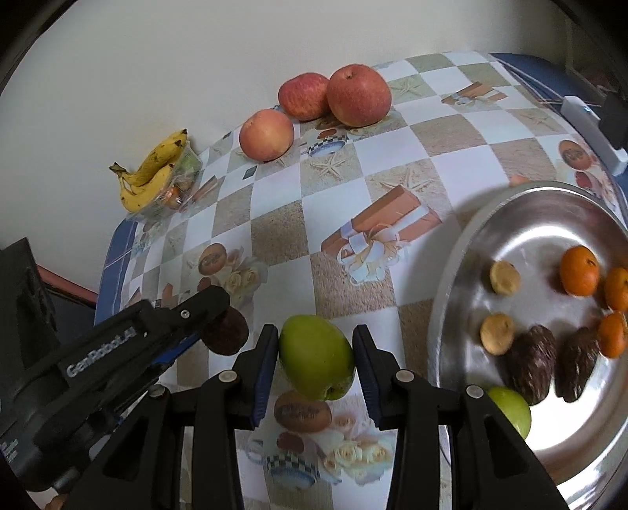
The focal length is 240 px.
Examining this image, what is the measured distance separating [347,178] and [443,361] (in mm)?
183

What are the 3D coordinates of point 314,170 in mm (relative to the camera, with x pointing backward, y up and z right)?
(-249, 109, 2)

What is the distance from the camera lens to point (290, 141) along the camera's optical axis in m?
0.281

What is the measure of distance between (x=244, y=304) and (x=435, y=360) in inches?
7.31

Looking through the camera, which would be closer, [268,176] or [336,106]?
[336,106]

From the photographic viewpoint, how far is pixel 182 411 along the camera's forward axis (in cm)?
6.0

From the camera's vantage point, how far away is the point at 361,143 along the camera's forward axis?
0.773ft

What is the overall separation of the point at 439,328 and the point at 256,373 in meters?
0.107

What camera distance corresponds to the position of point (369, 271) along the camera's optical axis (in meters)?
0.192

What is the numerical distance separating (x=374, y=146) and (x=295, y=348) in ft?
0.711

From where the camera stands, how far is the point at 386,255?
188 millimetres

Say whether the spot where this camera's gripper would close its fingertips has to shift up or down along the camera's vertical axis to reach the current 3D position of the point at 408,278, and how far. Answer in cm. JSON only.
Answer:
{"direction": "up", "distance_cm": 3.0}

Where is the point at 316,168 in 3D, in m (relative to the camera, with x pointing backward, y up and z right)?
(-0.249, 0.111, 0.004)

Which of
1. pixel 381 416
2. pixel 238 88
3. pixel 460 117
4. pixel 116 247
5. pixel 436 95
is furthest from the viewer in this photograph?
pixel 116 247

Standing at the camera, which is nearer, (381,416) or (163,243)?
(381,416)

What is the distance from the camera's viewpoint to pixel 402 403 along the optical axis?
0.218 ft

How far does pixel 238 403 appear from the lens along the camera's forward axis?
0.066 m

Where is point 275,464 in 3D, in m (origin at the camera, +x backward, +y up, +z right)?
(-0.164, -0.176, -0.034)

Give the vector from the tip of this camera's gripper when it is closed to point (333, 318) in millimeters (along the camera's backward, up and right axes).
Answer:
(-64, -3, 16)

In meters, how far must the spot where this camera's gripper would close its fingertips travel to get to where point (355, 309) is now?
0.067

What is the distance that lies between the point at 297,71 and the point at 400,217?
0.321 metres

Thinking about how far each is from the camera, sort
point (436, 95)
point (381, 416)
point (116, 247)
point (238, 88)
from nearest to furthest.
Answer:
point (381, 416) → point (436, 95) → point (238, 88) → point (116, 247)

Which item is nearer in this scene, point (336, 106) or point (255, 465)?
point (255, 465)

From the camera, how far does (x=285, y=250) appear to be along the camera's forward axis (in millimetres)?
234

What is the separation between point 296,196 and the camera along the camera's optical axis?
24.6 centimetres

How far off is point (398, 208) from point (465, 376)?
5.65 inches

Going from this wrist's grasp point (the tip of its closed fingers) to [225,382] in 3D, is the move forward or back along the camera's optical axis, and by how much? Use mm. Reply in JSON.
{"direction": "back", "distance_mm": 58}
